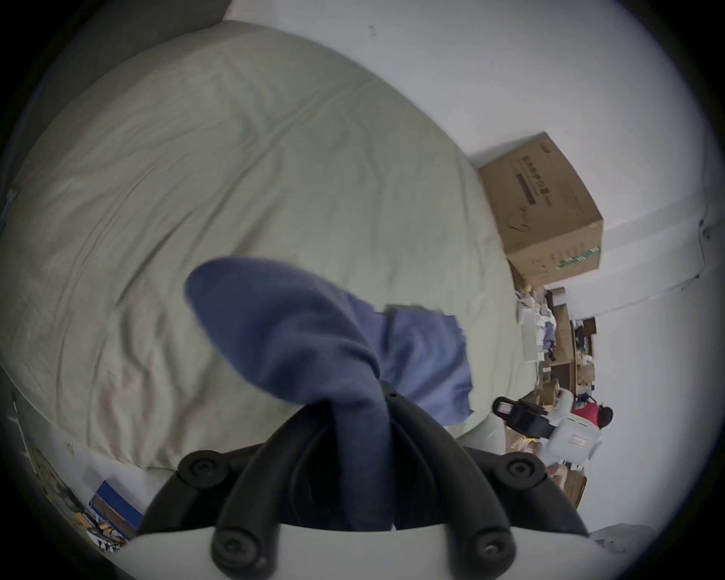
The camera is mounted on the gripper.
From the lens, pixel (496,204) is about 88.3 cm away.
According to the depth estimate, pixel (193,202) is 16.4 cm from the camera.
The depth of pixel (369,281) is 28.1 cm.
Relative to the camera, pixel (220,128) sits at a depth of 18.9 cm.
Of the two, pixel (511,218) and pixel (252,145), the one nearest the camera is pixel (252,145).
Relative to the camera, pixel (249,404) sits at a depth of 16.0 cm.
